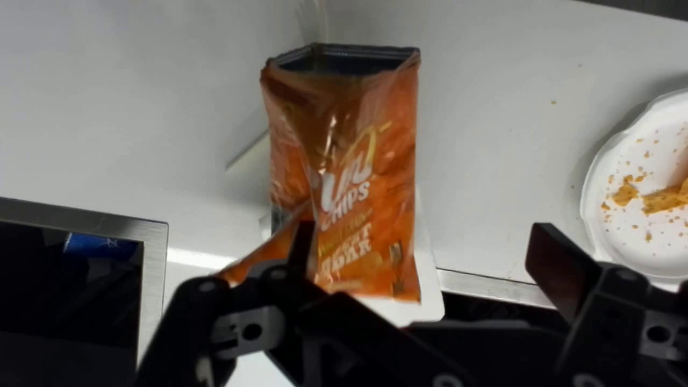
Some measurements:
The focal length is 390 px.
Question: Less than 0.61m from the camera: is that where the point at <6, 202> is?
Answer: Yes

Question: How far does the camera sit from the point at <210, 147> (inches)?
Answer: Its depth is about 11.2in.

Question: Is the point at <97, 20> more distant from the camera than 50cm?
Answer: No

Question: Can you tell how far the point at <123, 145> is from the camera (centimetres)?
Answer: About 28.6cm from the camera.

